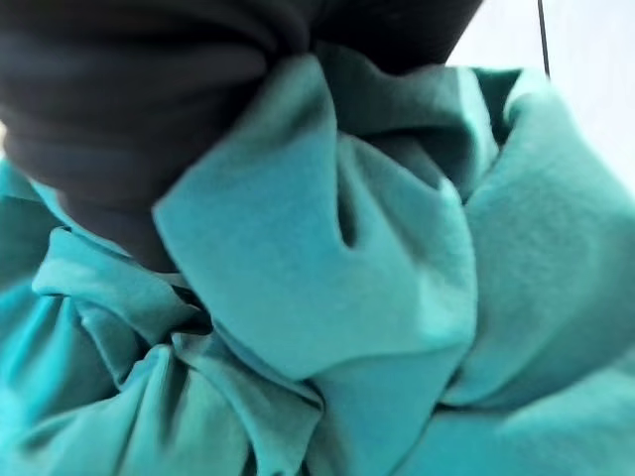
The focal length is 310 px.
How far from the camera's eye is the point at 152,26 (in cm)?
4.4

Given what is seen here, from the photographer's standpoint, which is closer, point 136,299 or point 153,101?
point 153,101

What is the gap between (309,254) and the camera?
0.200 feet

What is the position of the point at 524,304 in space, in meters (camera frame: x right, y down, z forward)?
(0.051, 0.012, 0.072)

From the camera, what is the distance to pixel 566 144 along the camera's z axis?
0.248 feet

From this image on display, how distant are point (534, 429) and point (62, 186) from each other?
0.11m

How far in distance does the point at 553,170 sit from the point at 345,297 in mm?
58

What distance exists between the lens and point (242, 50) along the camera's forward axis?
0.05 meters

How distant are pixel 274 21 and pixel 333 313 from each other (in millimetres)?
53

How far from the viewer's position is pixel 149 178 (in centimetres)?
6.1

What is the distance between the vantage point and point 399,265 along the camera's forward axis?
0.06 meters

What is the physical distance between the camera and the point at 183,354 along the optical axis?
0.07m

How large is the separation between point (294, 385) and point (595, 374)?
2.47 inches

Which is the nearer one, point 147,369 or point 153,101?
point 153,101

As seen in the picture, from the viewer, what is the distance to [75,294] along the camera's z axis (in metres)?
0.08

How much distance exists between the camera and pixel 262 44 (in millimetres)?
53

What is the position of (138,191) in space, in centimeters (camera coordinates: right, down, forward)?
(-3.4, -1.2, 6.4)

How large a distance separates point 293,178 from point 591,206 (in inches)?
2.75

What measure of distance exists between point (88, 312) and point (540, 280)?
0.354ft

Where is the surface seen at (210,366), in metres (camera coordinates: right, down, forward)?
(-0.022, 0.027, 0.074)
